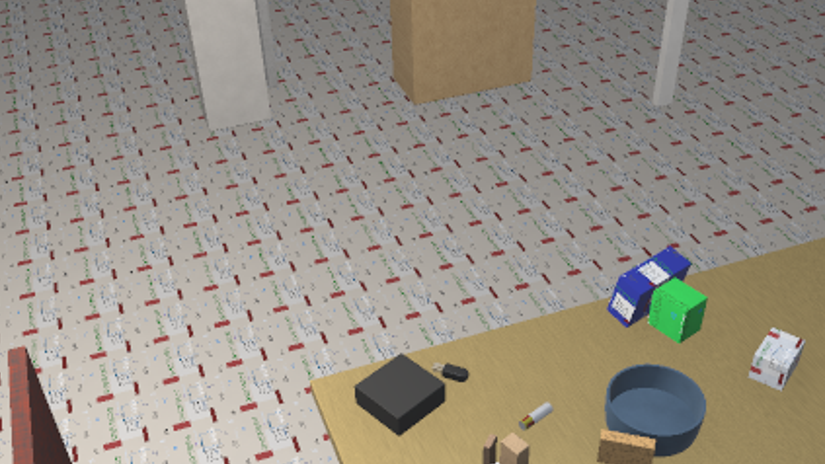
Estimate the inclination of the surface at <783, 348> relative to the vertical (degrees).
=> 90°
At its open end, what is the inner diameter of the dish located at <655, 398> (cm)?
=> 12 cm
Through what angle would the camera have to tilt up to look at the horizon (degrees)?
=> 37°
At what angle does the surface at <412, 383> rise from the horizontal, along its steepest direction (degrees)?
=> 0°
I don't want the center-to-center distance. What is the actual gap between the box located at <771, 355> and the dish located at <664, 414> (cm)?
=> 10 cm
